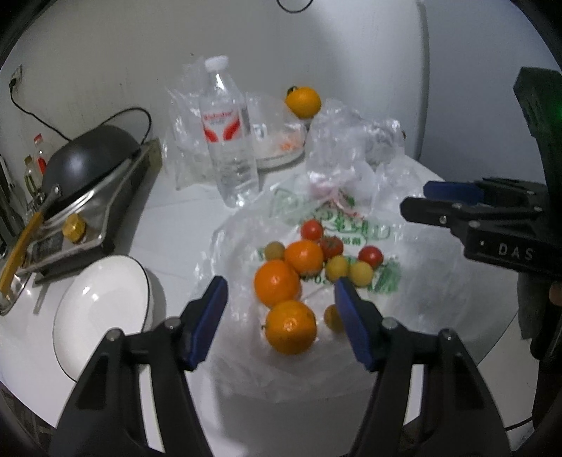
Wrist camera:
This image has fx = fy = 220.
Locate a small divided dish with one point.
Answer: There isn't a small divided dish in this view.
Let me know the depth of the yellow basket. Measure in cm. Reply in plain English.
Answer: I can't spot any yellow basket.
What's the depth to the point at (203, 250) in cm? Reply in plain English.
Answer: The camera is 26.8 centimetres from the point at (203, 250).
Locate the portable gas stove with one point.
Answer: (96, 227)
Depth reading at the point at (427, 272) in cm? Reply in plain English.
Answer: 19.8 centimetres or so.
